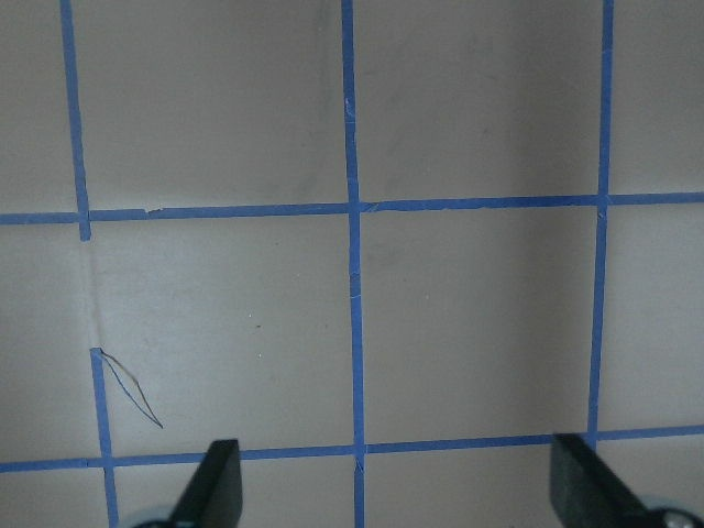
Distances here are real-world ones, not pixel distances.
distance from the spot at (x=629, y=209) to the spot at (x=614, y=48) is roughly 148mm
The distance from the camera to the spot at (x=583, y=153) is 477mm.
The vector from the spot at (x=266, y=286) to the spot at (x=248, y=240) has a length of 46mm.
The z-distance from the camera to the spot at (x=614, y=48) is 463mm.
